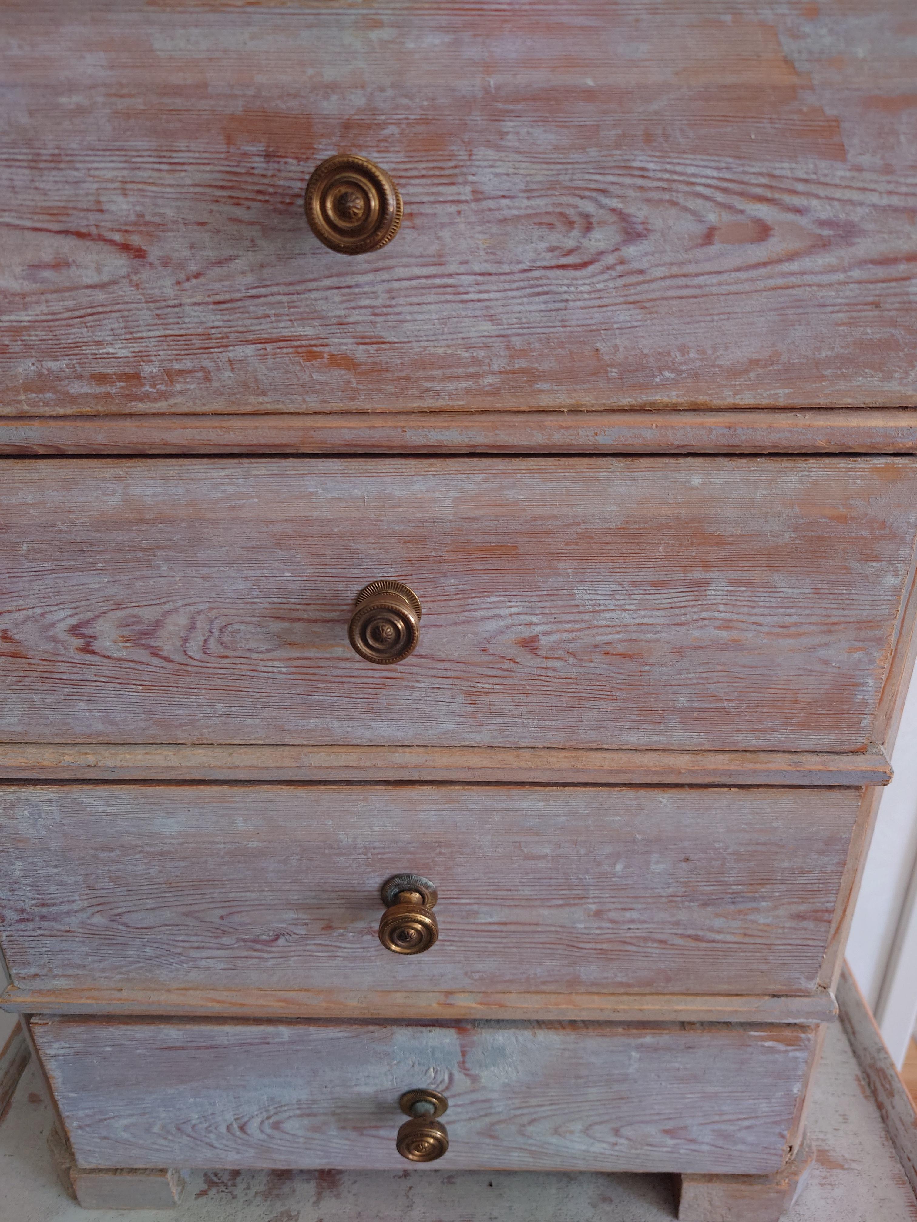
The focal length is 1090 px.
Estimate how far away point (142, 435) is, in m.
0.287
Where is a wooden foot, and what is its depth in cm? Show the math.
Location: (114, 1183)
Endpoints: (55, 1167), (179, 1200)
Span in pixels = sqrt((179 - 55)**2 + (1200 - 1167)**2) = 128 px
Actual span ~ 4.6 cm
Depth = focal length * actual span / span in pixels = 1090 * 4.6 / 128 = 39.2 cm
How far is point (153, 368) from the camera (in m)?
0.285
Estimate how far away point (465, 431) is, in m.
0.286
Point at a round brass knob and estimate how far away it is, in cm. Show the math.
Location: (352, 204)
Endpoints: (322, 163), (383, 246)
Span in pixels = sqrt((383 - 322)**2 + (246 - 163)**2) = 103 px
Actual span ~ 2.4 cm
Depth = focal length * actual span / span in pixels = 1090 * 2.4 / 103 = 25.4 cm
